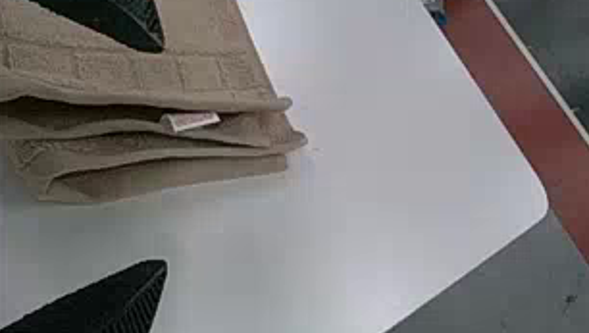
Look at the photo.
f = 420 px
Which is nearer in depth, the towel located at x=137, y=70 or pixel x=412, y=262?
towel located at x=137, y=70
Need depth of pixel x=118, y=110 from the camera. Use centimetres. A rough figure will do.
24
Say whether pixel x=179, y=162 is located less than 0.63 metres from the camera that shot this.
Yep
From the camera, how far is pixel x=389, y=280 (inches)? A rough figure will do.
12
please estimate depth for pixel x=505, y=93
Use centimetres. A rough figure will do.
227
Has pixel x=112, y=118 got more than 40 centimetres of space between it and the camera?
Nope
